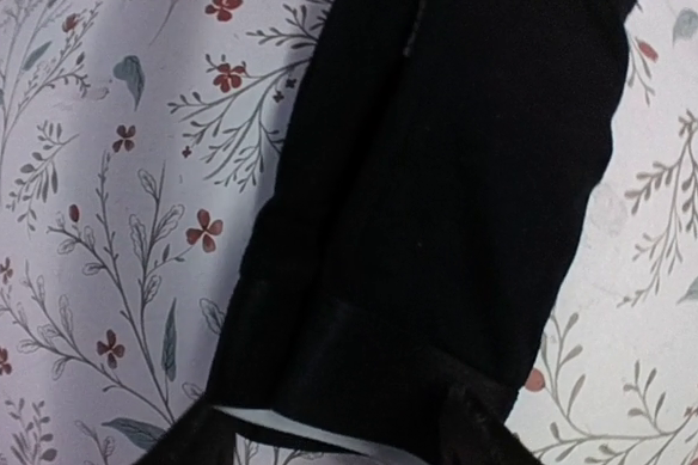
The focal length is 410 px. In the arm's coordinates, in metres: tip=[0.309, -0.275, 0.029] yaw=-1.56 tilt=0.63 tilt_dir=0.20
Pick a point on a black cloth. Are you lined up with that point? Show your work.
Black cloth: at (416, 238)
Going straight down, the gripper lands at: (338, 408)
Offset right in the picture ≈ 0.019 m
Offset up in the picture ≈ 0.044 m
Picture right, in the arm's axes = (cos(yaw), sin(yaw)) = (cos(-1.56), sin(-1.56)) = (0.011, -1.000)
Picture up, in the arm's axes = (-sin(yaw), cos(yaw)) = (1.000, 0.011)
Move = offset right × picture right + offset up × picture up = 0.019 × (0.011, -1.000) + 0.044 × (1.000, 0.011) = (0.044, -0.019) m
New position = tip + move = (0.309, -0.275) + (0.044, -0.019) = (0.353, -0.294) m
Length of the move = √(0.044² + (-0.019)²) = 0.048 m
Lined up (within 0.02 m)? 0.048 ≥ 0.02, so no
